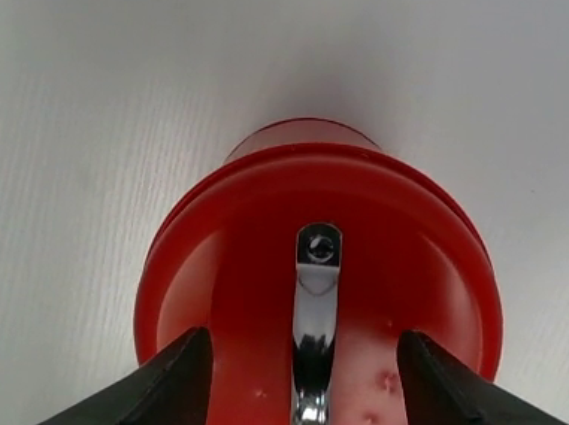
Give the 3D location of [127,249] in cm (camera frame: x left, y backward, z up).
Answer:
(8.5, -32.1, -2.1)

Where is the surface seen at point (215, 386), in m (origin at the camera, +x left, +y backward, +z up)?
(0.020, -0.167, -0.051)

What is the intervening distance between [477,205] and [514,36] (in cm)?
8.6

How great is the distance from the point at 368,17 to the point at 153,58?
0.108 meters

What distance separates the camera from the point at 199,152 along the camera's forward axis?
308 millimetres

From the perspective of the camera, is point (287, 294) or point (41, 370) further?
point (41, 370)

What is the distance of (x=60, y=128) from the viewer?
30.8 centimetres

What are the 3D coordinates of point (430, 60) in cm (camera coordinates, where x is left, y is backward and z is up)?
(-7.4, -29.6, 7.6)

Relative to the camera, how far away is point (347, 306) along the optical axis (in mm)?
159

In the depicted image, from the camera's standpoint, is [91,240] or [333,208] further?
[91,240]

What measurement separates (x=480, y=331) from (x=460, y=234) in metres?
0.029

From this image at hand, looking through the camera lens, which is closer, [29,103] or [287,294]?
[287,294]

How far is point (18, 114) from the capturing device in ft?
1.006

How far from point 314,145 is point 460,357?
73mm

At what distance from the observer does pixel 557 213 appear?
31.0cm

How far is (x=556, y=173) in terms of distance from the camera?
0.306 metres

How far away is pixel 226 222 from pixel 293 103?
0.518ft

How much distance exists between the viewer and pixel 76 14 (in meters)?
0.296

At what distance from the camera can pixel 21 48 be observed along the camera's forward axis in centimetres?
30.0

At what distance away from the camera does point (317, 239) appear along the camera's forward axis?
148 millimetres

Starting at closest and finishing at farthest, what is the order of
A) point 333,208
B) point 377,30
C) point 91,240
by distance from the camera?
point 333,208, point 377,30, point 91,240

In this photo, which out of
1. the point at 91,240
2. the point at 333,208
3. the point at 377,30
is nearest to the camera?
the point at 333,208
